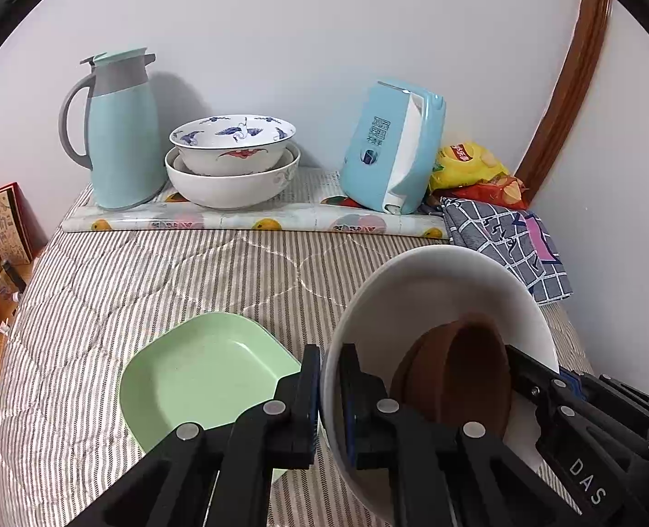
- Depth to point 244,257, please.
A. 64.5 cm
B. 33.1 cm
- B.
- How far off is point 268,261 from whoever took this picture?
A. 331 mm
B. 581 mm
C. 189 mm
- A.
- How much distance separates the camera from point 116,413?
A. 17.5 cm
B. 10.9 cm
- A.
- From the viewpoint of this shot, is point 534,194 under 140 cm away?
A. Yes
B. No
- A.
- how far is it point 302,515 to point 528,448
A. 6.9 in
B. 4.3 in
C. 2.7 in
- A.
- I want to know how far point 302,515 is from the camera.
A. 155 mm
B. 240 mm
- A.
